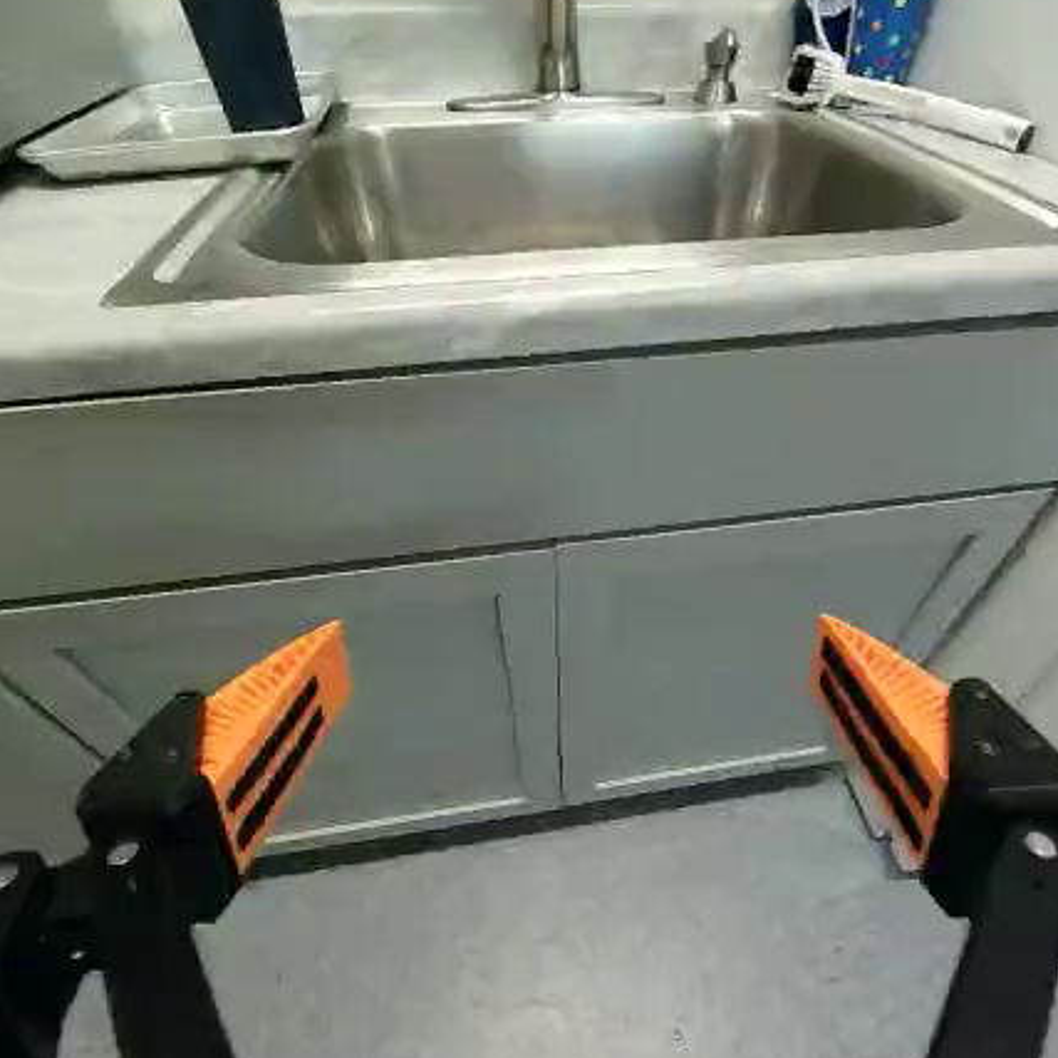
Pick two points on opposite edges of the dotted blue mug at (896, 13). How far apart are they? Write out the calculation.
Real span ≈ 7.3 cm
Edges: (857, 7), (928, 18)
Span in pixels = √((928 - 857)² + (18 - 7)²) = 72 px
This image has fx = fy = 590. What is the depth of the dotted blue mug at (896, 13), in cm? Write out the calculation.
Distance = focal length · real span / span in pixels = 590 · 7.3 / 72 = 59.8 cm
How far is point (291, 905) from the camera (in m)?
0.707
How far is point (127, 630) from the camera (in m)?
0.411
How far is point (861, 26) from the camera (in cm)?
61.6
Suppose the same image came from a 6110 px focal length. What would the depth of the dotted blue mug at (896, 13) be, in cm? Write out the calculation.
Distance = focal length · real span / span in pixels = 6110 · 7.3 / 72 = 619.5 cm
